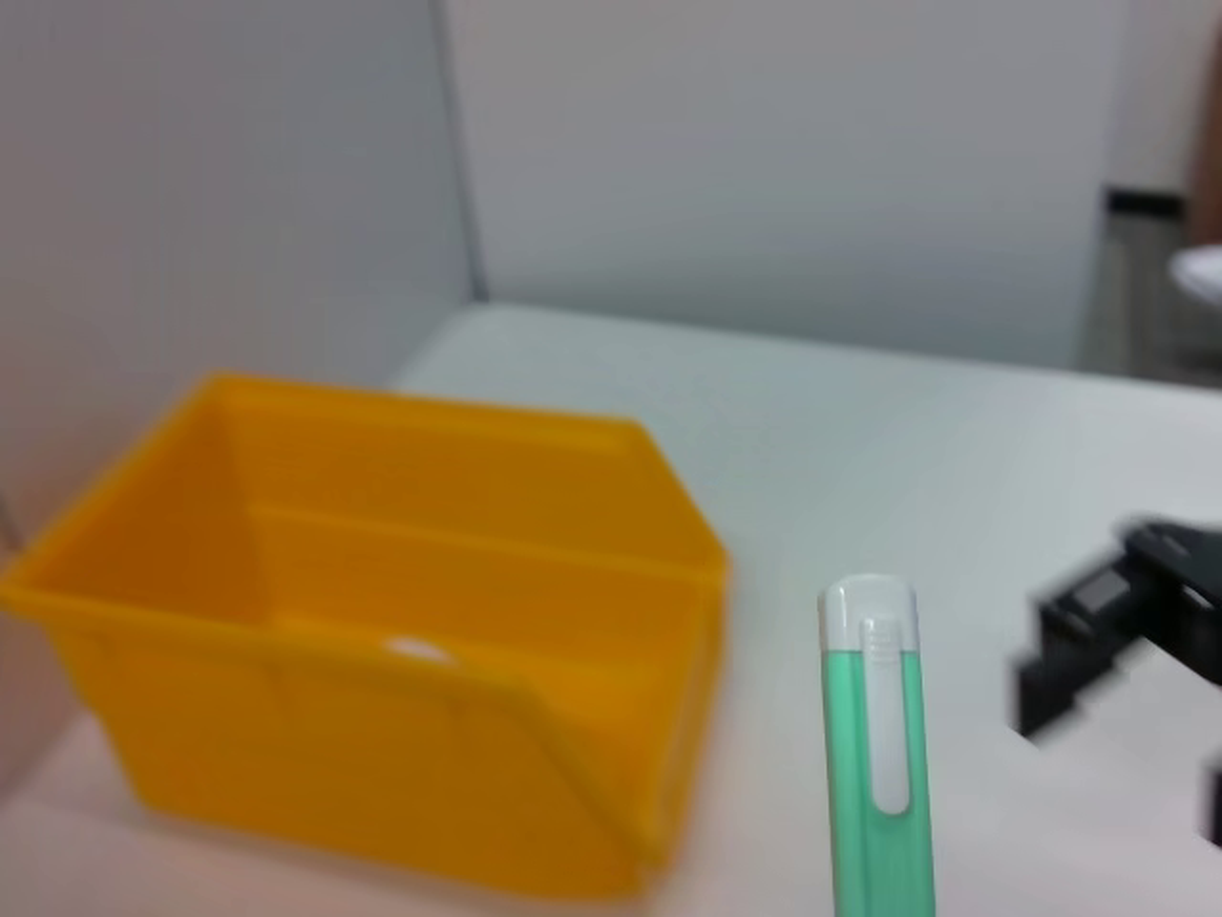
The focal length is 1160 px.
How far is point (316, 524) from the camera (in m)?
0.504
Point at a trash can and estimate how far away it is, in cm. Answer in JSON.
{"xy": [382, 726], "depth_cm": 36.9}
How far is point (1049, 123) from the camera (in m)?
0.684
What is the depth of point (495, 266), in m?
0.801
